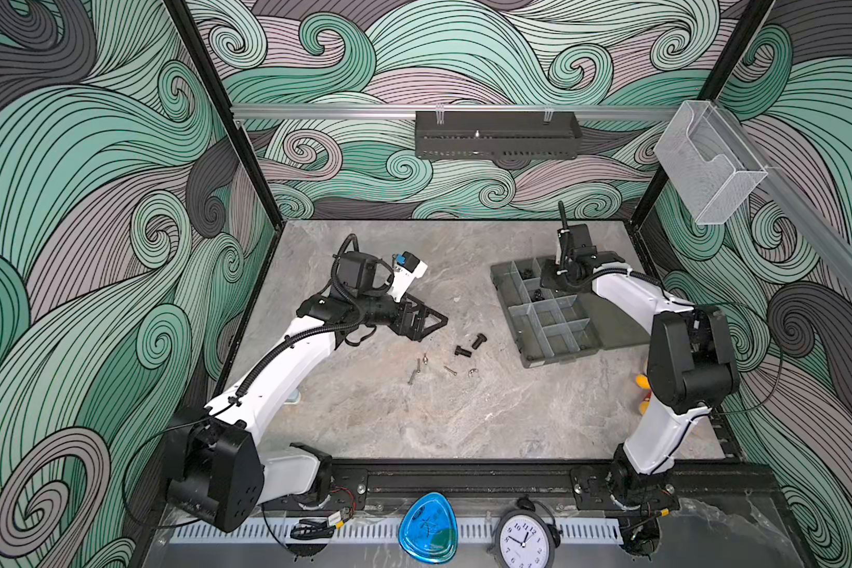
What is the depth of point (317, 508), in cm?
72.2
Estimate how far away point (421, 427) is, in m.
0.83
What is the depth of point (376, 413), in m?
0.84
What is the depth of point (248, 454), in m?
0.41
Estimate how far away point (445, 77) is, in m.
0.90
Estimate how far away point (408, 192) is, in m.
1.18
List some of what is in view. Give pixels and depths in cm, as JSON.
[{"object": "white slotted cable duct", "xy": [474, 532], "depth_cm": 71.1}, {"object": "small analog alarm clock", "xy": [527, 536], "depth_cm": 68.0}, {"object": "silver long screw", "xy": [419, 360], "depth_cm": 93.2}, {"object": "black base rail", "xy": [471, 488], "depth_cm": 76.1}]
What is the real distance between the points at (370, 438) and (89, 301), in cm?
56.7
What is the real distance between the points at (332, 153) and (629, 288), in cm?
85.5
